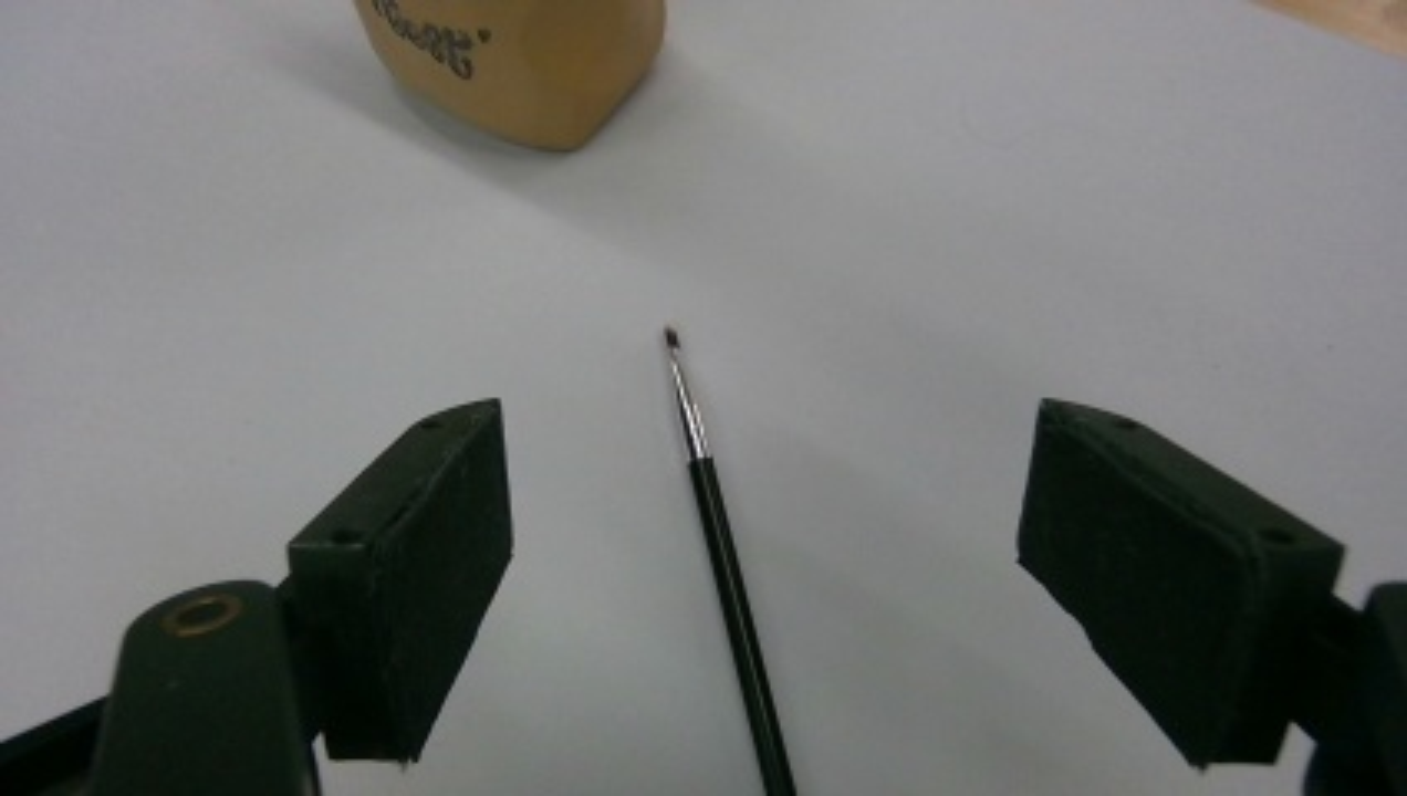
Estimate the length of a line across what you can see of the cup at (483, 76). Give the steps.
True size ~ 7.0 cm
Opposite edges: (393, 76), (645, 76)
Size in pixels = 645 - 393 = 252 px
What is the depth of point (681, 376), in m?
0.177
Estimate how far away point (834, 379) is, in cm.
17.9
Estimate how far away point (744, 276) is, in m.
0.191
